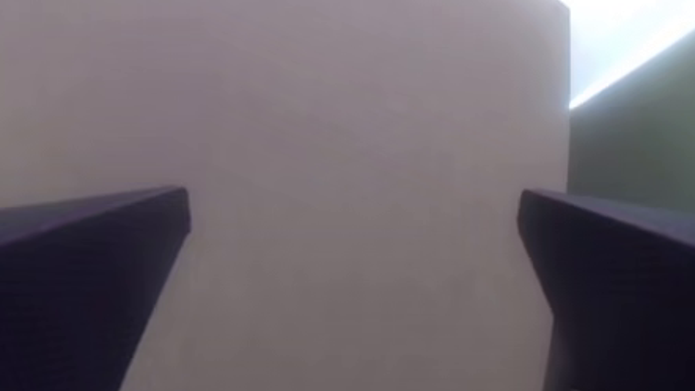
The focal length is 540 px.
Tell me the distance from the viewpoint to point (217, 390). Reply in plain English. Seen from the camera, point (217, 390) lies at a depth of 299 mm.
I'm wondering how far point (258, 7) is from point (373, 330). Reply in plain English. A string stretched from point (373, 330) to point (258, 7) would measure 248 mm.
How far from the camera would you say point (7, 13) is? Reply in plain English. The distance between the camera and point (7, 13) comes out to 295 mm.
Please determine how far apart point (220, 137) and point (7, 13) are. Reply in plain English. A straight line from point (220, 137) to point (7, 13) would be 172 mm long.
